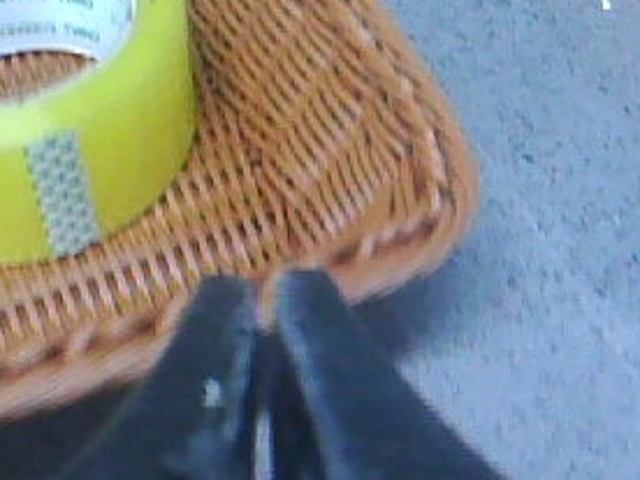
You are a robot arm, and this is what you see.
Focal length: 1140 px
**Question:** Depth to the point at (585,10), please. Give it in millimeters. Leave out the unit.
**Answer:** 419

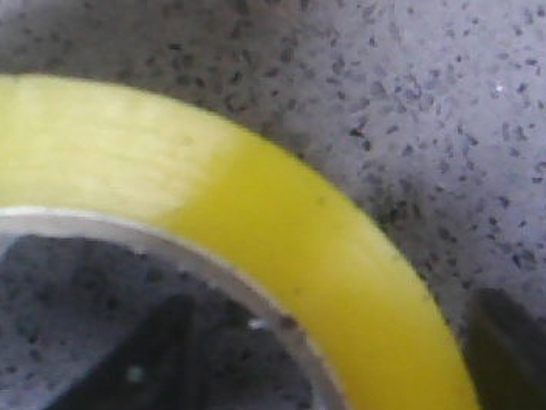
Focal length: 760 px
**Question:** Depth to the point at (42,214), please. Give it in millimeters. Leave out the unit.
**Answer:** 83

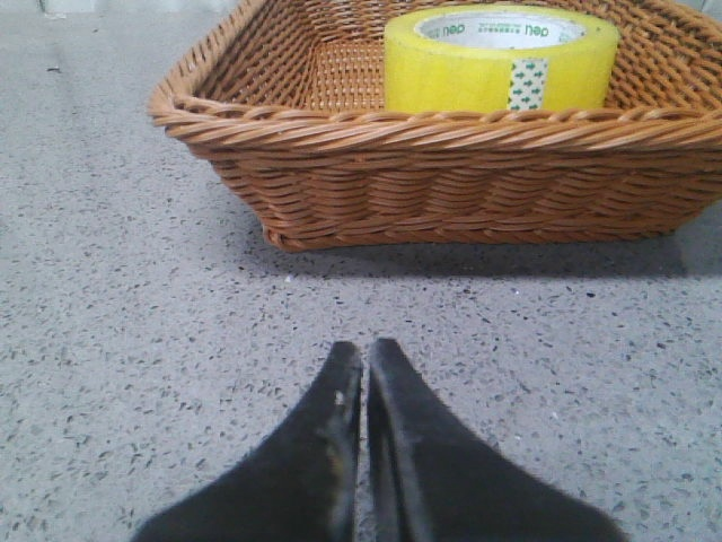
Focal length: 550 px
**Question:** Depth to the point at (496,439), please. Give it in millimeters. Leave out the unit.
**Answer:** 159

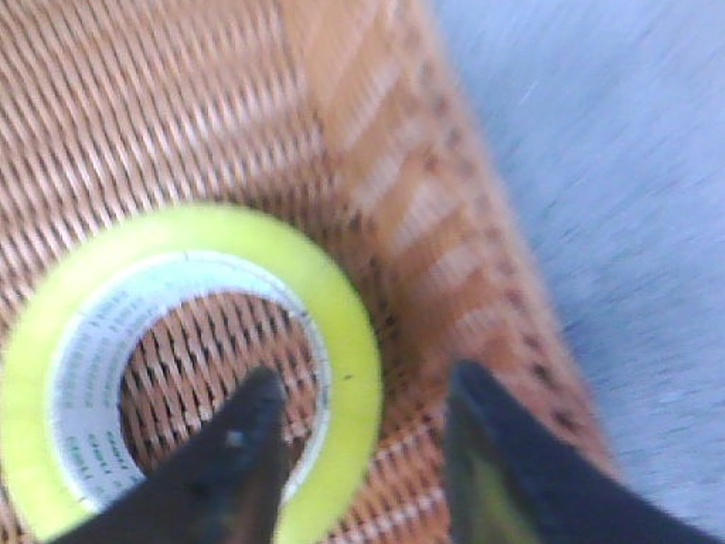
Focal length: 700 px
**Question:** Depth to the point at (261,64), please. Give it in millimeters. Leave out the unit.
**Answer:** 274

